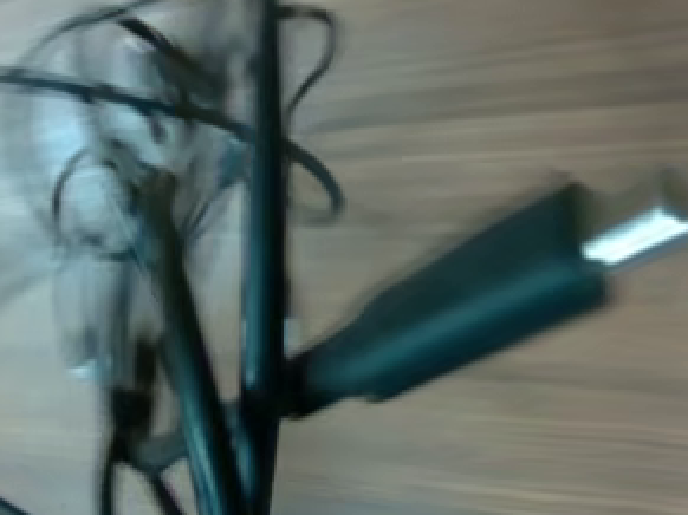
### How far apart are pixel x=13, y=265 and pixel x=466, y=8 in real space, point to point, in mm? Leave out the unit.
260

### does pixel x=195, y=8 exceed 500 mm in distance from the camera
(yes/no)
no

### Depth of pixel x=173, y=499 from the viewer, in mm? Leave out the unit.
359

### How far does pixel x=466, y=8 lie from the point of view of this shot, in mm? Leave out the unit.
305

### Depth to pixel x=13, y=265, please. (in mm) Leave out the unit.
393

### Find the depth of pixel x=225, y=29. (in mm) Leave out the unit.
344

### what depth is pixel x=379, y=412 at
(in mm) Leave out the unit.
319

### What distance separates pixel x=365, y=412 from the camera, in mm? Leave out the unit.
321

